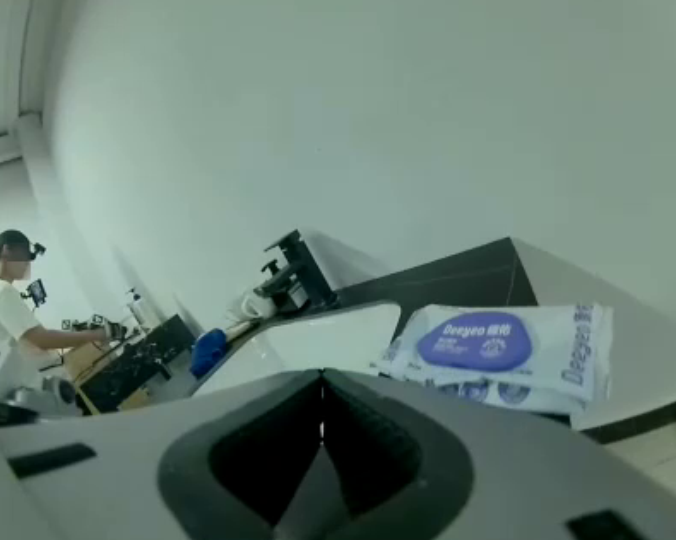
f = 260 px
Operator: What's the distance from my viewpoint to the spot at (x=106, y=267)? Give it in mm.
Robot: 1307 millimeters
Operator: please estimate depth for the spot at (x=266, y=233)
Give it in mm.
Robot: 660 millimeters
Operator: How far off is the spot at (x=312, y=123) from whoever took this picture? Give it in mm.
Robot: 478 millimeters
Operator: Estimate depth: the spot at (x=483, y=284). Give it in mm.
Robot: 379 millimeters
Operator: how far is it the spot at (x=541, y=216) to the spot at (x=312, y=123)
Give it in mm.
Robot: 471 millimeters
Operator: Which of these is closer to the viewer: the spot at (x=238, y=217) or the spot at (x=187, y=325)?
Robot: the spot at (x=238, y=217)
Operator: depth of the spot at (x=541, y=216)
Give it in mm.
Robot: 387 millimeters
Operator: How far is it from the spot at (x=106, y=267) over to the spot at (x=238, y=217)? Give it in mm.
Robot: 1368 millimeters
